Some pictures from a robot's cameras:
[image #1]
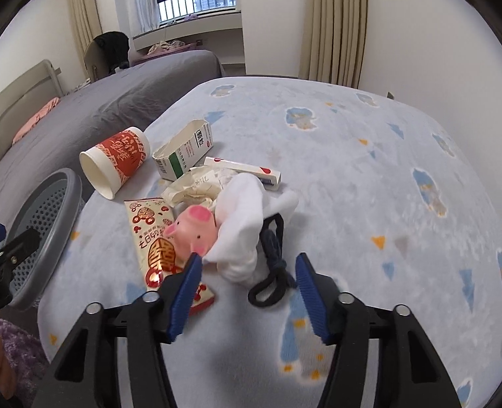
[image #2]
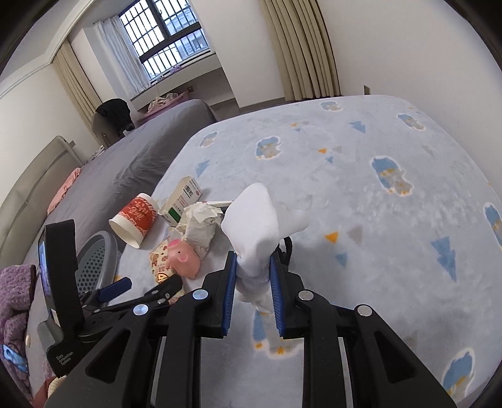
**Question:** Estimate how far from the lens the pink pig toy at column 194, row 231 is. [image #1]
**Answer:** 14 centimetres or so.

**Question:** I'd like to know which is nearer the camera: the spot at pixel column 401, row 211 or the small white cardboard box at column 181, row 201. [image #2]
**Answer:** I'd say the spot at pixel column 401, row 211.

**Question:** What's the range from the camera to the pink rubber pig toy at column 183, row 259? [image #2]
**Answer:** I'd estimate 20 centimetres.

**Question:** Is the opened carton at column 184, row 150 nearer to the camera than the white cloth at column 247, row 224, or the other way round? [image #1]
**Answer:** The white cloth is the nearer one.

